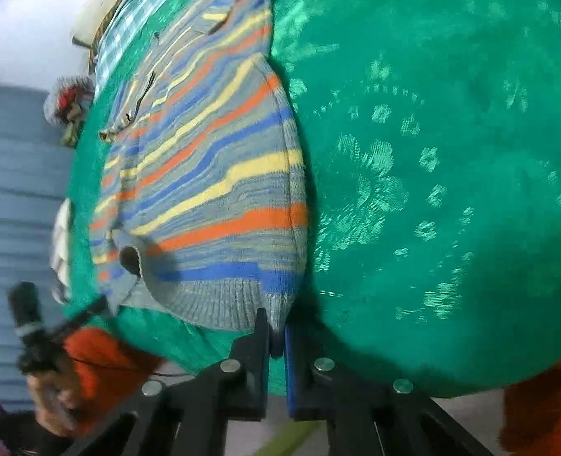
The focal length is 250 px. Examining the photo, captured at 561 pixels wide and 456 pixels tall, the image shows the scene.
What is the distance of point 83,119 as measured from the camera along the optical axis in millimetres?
1654

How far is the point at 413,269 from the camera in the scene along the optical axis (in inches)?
3.23

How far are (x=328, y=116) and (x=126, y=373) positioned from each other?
485 millimetres

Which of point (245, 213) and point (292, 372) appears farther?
point (245, 213)

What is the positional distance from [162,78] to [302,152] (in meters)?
0.280

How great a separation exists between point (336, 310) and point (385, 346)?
0.087 feet

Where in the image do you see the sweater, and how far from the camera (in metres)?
(209, 182), 0.154 metres

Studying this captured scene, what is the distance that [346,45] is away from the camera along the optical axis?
0.107 metres

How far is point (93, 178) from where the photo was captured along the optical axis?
1.606ft

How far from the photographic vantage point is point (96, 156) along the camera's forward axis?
0.511 metres

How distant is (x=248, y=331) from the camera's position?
0.123 m

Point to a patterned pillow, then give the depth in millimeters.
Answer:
(61,235), 684 millimeters

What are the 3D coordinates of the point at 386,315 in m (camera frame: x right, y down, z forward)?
(0.042, 0.033, 0.088)

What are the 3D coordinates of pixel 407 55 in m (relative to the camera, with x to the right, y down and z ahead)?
(0.058, -0.080, 0.085)

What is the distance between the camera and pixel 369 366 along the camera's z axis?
9.2cm

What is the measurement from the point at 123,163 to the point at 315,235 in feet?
0.896

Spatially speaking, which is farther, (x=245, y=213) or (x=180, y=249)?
(x=180, y=249)

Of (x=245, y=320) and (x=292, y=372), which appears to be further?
(x=245, y=320)

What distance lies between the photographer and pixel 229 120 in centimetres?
15.1
